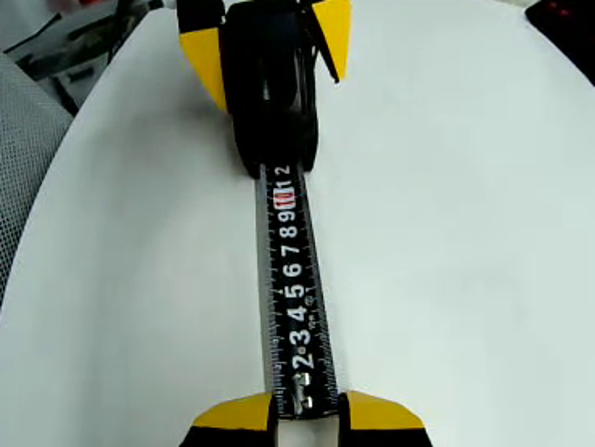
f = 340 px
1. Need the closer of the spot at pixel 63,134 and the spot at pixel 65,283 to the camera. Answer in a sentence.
That would be the spot at pixel 65,283.
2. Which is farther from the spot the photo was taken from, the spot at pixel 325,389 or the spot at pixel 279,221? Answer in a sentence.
The spot at pixel 279,221 is farther.
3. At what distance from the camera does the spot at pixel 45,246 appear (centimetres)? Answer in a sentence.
It's roughly 17.5 centimetres from the lens.
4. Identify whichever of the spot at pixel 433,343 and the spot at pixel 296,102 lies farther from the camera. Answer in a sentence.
I'd go with the spot at pixel 296,102.
